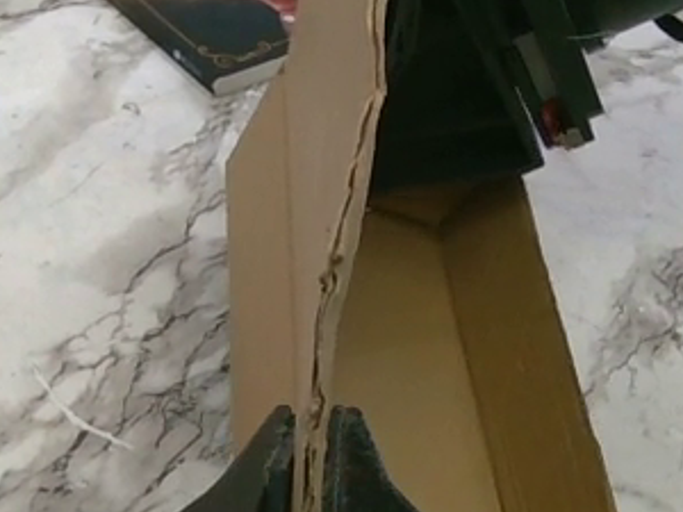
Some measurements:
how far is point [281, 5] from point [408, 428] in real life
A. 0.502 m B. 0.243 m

B. 0.243 m

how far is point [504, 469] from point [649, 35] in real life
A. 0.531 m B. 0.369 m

B. 0.369 m

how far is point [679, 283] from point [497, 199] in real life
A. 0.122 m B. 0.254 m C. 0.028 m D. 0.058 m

A. 0.122 m

